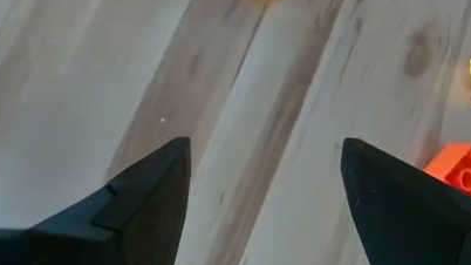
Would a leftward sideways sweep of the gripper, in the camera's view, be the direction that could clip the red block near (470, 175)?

no

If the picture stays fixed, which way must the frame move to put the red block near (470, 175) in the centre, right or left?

right

